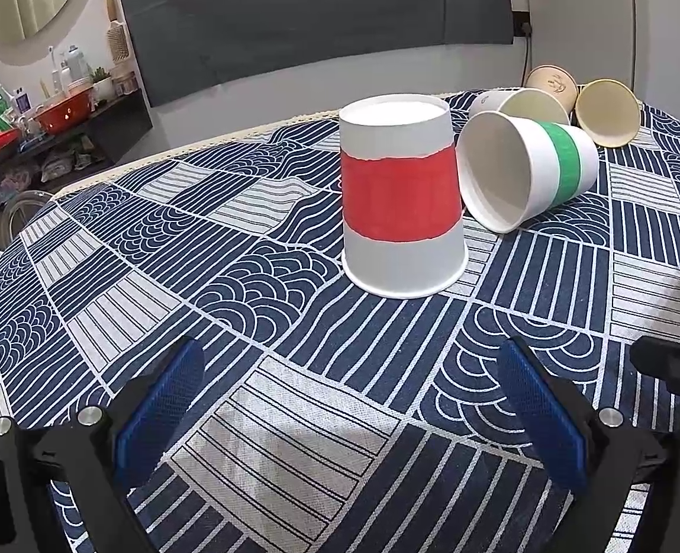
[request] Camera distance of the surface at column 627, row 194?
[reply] Roughly 223 millimeters from the viewpoint.
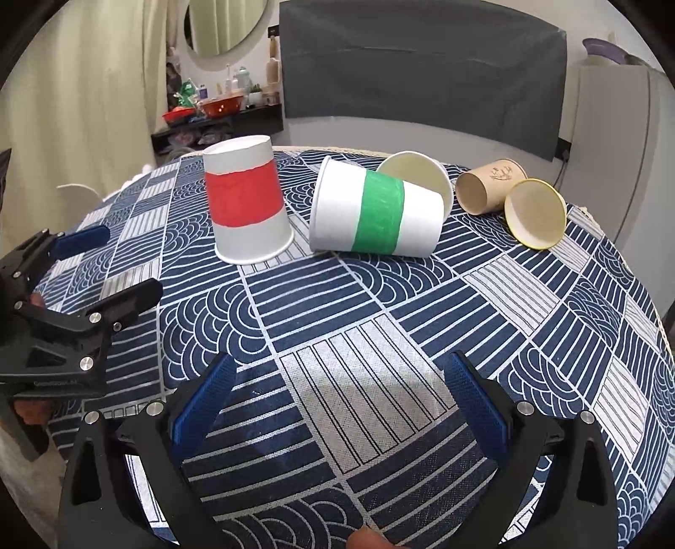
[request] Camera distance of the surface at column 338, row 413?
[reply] Roughly 115 millimeters from the viewpoint.
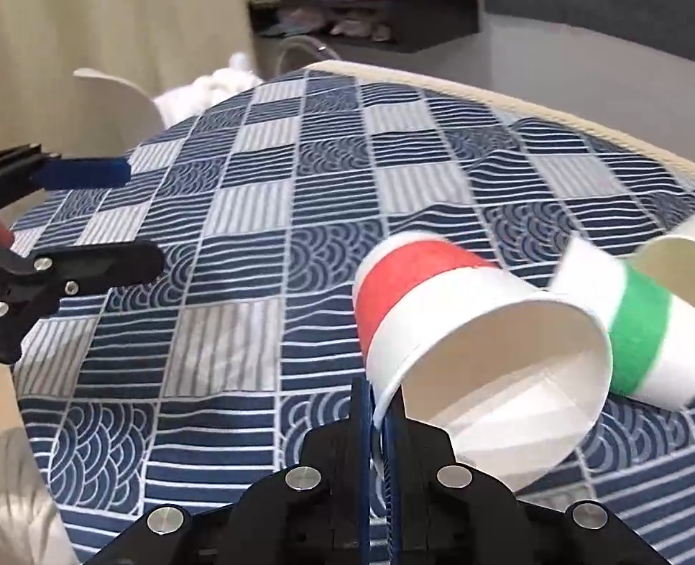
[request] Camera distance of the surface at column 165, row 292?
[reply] Roughly 305 millimeters from the viewpoint.
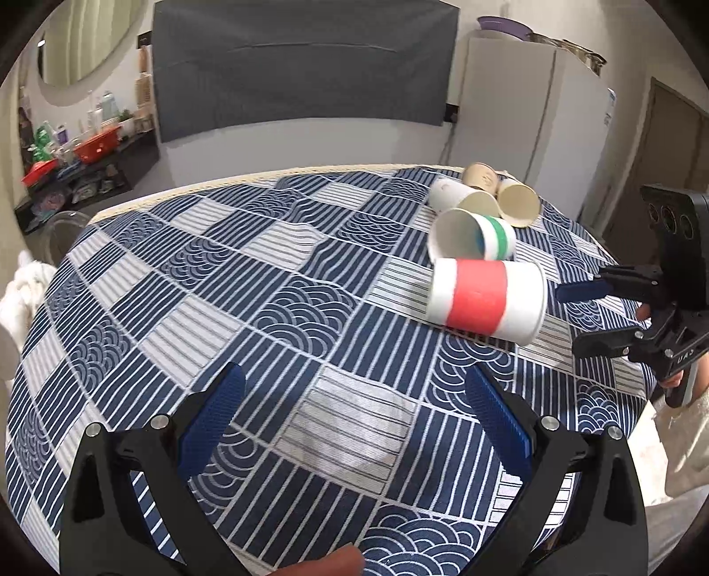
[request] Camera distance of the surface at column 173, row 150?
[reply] Roughly 768 millimeters from the viewpoint.
